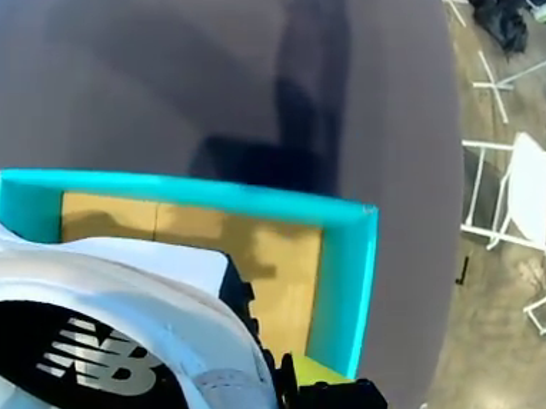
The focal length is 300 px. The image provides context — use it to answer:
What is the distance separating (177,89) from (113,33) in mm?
165

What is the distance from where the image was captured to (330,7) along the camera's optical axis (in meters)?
0.417

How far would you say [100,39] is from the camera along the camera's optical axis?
368 millimetres

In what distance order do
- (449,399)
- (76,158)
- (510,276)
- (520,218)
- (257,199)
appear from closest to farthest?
(257,199), (76,158), (520,218), (449,399), (510,276)

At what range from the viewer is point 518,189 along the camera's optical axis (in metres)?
0.847

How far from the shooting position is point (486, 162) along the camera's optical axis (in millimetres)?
1332

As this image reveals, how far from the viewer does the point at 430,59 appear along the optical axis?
43.5 centimetres

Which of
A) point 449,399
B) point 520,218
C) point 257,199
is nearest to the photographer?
point 257,199

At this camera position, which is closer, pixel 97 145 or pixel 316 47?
pixel 97 145

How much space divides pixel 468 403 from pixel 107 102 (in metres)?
2.151

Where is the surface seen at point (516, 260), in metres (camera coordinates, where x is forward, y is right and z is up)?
(1.350, 1.460, -0.287)

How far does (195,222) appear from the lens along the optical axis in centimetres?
36.6

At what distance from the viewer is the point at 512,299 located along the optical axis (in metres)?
1.332

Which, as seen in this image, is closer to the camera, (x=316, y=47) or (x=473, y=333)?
(x=316, y=47)

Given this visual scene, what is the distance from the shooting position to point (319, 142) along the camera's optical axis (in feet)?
1.303

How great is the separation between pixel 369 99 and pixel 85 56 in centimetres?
43.9

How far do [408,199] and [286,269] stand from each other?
204mm

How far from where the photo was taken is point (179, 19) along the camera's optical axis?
385 mm

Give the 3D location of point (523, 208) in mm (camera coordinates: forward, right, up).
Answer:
(846, 939, 18)

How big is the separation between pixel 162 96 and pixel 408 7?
18.29 inches

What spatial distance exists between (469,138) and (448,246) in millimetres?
1267

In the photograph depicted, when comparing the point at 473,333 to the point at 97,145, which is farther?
the point at 473,333

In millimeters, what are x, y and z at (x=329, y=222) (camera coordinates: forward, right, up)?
(334, 63, -19)
